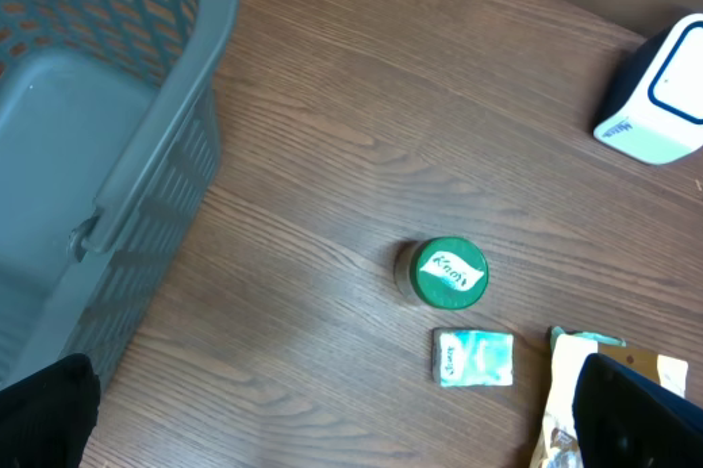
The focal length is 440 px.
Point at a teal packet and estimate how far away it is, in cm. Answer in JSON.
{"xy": [472, 353], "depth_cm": 43.5}
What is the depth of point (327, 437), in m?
0.449
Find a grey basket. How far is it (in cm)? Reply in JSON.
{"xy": [49, 137], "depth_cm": 44.5}
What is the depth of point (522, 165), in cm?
48.8
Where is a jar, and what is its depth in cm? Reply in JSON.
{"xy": [440, 269], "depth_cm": 38.7}
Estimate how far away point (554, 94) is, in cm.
49.9
